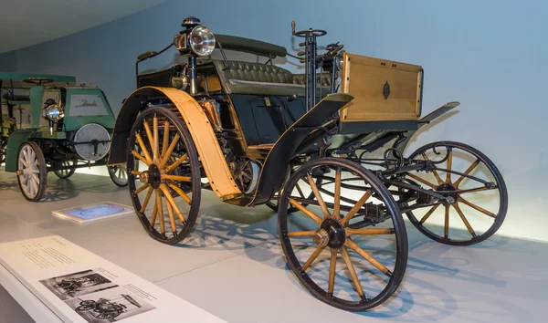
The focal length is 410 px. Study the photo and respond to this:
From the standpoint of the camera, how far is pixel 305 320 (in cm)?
173

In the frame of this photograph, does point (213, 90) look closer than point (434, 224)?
Yes

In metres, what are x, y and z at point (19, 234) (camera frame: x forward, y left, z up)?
(3.00, 1.86, -0.54)

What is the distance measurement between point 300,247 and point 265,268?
1.25ft

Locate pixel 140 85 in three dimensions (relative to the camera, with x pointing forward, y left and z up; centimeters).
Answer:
(345, 112, 64)

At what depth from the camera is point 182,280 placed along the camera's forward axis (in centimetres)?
216

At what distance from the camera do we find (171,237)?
2756mm

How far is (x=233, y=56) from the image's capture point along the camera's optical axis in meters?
4.61

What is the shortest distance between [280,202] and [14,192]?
4.12 meters

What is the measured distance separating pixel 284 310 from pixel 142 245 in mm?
1299

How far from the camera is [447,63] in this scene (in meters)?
3.11

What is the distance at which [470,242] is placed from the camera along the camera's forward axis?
257 centimetres

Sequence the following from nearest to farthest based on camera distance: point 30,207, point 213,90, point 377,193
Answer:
point 377,193, point 213,90, point 30,207

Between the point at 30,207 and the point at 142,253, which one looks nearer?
the point at 142,253

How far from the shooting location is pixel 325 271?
7.30 feet

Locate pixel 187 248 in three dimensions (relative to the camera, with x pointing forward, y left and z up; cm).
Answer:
(266, 56, -56)

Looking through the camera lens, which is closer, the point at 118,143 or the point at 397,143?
the point at 397,143

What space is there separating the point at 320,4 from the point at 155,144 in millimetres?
2082

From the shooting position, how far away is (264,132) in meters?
2.64

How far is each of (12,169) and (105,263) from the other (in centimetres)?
289

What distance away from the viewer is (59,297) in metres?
1.83

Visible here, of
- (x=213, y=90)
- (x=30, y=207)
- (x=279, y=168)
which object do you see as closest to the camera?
(x=279, y=168)

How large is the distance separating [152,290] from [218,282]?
1.18ft
